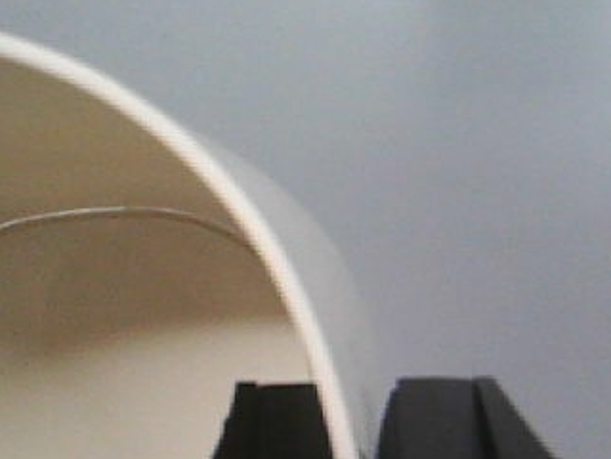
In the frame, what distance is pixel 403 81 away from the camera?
1633 mm

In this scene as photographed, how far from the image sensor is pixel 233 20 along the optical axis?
5.962ft

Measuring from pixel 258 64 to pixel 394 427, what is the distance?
165.0cm

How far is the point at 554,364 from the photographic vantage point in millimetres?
1224

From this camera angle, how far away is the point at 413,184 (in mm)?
1467

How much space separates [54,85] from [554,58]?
158.0 centimetres

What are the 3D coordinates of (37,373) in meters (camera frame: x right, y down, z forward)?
(-0.049, 0.026, 0.178)

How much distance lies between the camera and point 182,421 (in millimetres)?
173

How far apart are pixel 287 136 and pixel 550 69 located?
1.537ft

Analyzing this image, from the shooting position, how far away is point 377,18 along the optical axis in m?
1.762

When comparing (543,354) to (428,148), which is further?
(428,148)

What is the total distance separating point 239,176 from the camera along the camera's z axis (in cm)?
11.4

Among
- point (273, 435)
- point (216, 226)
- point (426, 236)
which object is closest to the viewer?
point (273, 435)

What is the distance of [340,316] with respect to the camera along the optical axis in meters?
0.115

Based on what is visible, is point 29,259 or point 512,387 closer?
point 29,259

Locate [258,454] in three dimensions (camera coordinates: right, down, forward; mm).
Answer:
(-5, 23, 100)

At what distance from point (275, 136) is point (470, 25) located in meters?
0.432

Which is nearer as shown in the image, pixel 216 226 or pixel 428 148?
pixel 216 226

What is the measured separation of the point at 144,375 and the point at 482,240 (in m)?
1.233

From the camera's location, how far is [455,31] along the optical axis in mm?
1704

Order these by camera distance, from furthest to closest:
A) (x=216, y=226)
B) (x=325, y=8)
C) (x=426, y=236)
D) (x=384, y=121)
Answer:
(x=325, y=8)
(x=384, y=121)
(x=426, y=236)
(x=216, y=226)

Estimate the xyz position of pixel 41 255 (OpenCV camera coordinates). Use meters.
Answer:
(-0.047, 0.004, 0.174)

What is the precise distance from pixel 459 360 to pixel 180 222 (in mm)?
1119
